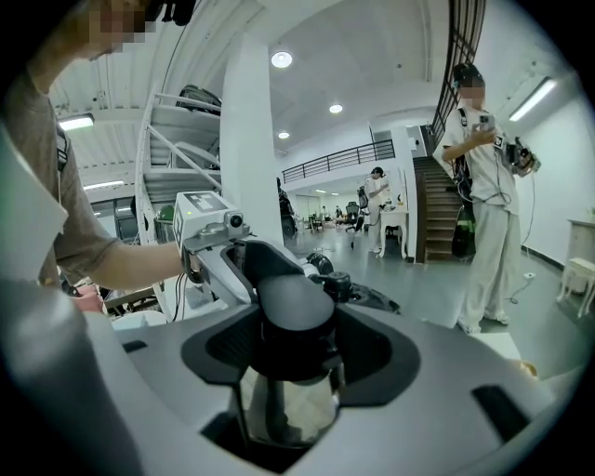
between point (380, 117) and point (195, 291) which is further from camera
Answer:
point (380, 117)
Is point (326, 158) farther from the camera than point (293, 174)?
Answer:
no
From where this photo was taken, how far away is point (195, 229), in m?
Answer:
roughly 0.15 metres
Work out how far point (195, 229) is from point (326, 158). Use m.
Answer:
roughly 6.98 metres
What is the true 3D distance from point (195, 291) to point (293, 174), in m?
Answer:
roughly 7.12 metres
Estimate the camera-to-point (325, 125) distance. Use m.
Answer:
roughly 5.48 metres
